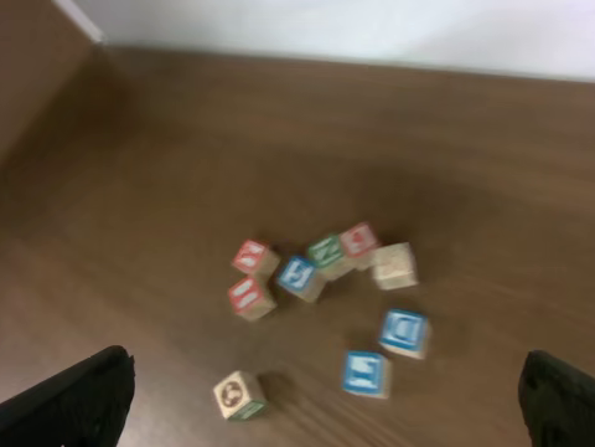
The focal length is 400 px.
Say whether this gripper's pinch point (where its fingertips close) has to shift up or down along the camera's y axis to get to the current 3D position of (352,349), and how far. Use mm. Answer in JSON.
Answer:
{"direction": "down", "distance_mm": 80}

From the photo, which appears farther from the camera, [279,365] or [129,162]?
[129,162]

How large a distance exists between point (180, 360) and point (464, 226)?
1.054 feet

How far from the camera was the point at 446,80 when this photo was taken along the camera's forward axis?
47.2 cm

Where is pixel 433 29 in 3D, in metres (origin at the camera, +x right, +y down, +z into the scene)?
(0.155, -0.221, 0.445)

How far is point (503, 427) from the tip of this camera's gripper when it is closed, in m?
0.268

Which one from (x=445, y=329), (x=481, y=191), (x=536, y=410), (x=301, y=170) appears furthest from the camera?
(x=301, y=170)

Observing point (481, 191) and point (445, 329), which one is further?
point (481, 191)

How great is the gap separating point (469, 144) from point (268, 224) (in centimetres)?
24.0

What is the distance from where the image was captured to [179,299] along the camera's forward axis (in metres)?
0.474

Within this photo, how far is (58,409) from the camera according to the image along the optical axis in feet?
0.239

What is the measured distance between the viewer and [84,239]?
23.77 inches

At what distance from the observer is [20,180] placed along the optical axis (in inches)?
30.22

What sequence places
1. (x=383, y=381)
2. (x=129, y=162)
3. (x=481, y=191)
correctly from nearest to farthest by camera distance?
(x=383, y=381), (x=481, y=191), (x=129, y=162)

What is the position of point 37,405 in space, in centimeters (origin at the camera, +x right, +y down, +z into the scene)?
(-4.3, 3.0, 6.9)

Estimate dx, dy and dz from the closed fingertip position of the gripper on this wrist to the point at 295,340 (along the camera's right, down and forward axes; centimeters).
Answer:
(-0.7, 7.9, 29.5)

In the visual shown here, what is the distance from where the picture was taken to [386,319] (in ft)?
1.191

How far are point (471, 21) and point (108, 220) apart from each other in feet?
1.771

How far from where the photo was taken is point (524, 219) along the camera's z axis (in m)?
0.354

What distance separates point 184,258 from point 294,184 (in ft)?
0.535

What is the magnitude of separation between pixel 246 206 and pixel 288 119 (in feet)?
0.458

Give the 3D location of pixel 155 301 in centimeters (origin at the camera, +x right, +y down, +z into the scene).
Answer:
(-16.7, 9.2, 48.8)

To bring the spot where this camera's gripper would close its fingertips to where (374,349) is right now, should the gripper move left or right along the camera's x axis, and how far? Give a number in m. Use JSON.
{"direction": "right", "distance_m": 0.063}

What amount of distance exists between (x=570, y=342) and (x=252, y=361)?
0.912 feet

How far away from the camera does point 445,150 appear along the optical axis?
0.425 meters

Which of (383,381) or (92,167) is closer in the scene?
(383,381)

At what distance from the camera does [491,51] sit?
1.404 feet
